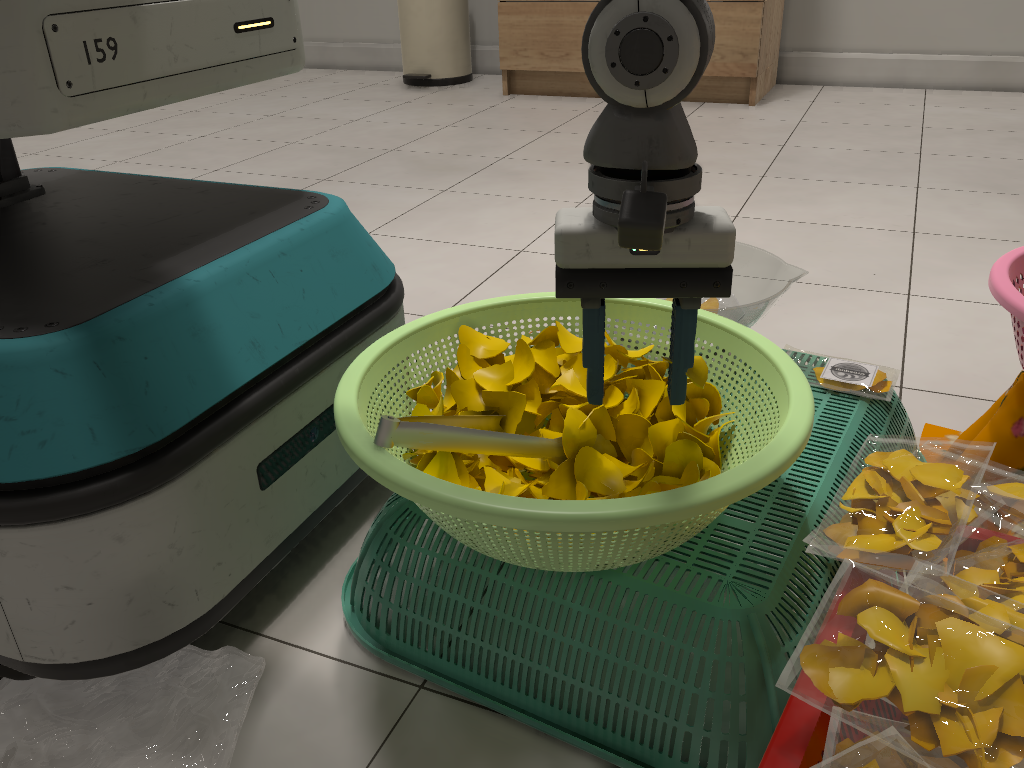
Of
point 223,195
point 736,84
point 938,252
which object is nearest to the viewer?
point 223,195

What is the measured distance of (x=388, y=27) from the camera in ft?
10.884

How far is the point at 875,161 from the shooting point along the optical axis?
1.920 meters

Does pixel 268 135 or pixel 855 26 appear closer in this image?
pixel 268 135

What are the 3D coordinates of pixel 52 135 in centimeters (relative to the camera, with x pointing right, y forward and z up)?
(-129.7, 245.9, 70.1)

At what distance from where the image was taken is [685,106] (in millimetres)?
2555

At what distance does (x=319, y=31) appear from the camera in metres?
3.441

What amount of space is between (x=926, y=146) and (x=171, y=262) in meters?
1.901

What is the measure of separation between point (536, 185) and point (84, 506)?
1.424 metres

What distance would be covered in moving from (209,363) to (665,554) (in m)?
0.340

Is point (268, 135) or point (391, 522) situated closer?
point (391, 522)

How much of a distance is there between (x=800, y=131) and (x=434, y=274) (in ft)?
4.211

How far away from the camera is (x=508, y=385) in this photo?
675mm

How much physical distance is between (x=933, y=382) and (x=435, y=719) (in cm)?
71.7

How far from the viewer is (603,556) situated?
1.733 feet

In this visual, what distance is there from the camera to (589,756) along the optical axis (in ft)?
1.871

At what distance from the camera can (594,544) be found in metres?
0.513

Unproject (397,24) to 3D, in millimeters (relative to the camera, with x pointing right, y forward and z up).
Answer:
(-433, 3298, 1360)

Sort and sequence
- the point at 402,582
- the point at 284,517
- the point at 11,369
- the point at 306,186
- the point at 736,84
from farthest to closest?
the point at 736,84, the point at 306,186, the point at 284,517, the point at 402,582, the point at 11,369

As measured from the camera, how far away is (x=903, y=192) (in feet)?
5.577

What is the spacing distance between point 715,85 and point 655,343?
6.841 ft

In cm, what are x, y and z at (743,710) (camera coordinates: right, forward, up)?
(15.9, 60.0, -22.5)

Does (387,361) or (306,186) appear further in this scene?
(306,186)
